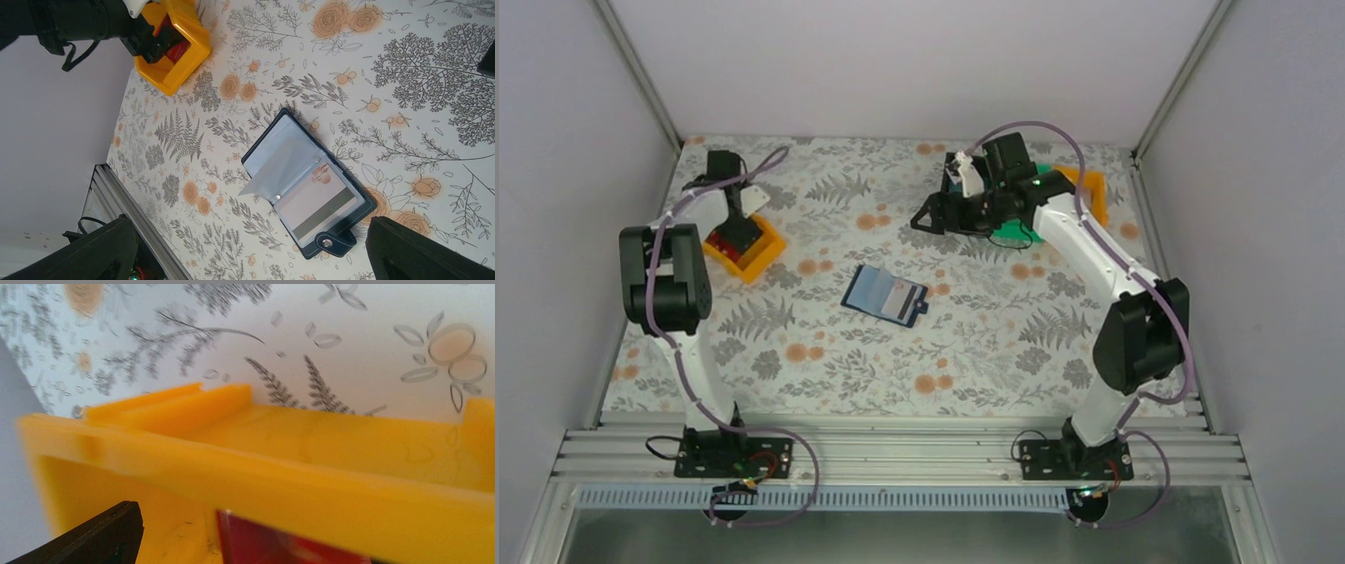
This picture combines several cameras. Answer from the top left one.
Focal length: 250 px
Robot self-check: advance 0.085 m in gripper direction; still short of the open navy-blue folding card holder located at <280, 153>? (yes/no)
Yes.
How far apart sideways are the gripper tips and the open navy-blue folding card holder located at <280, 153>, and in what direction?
Right 1.2 in.
